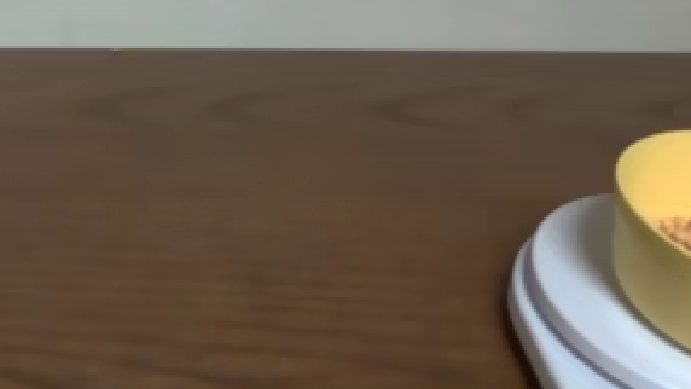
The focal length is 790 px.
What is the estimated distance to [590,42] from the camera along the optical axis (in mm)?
685

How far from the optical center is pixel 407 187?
0.471 metres

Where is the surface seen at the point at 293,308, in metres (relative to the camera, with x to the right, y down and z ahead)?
(-0.026, 0.053, 0.368)

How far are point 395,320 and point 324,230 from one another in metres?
0.073

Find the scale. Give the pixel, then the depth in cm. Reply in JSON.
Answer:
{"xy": [646, 361], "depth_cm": 31.9}

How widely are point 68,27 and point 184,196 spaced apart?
228 mm

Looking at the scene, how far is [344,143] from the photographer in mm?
507

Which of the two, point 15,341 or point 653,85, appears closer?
point 15,341

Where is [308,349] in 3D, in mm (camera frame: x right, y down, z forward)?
(-18, 67, 347)

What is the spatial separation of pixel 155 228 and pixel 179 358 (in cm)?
9.5

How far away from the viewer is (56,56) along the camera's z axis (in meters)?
0.569

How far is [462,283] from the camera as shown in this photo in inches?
15.85

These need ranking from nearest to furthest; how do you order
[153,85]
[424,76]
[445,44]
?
[153,85] < [424,76] < [445,44]

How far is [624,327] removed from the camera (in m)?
0.332

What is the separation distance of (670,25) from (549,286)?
42.7 centimetres

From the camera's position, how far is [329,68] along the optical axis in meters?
0.601

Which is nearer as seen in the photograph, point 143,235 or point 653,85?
point 143,235

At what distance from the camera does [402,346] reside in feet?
1.173
